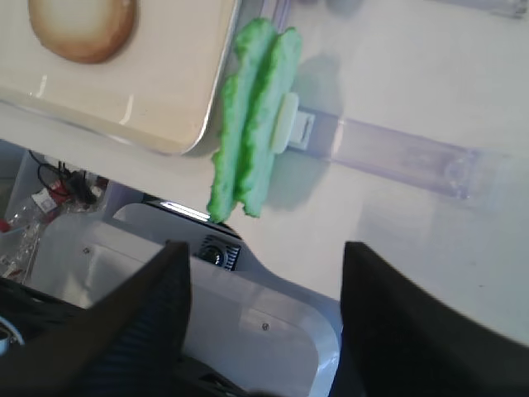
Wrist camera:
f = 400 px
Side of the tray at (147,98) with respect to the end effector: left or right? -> Left.
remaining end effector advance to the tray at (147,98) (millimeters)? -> 234 millimeters.
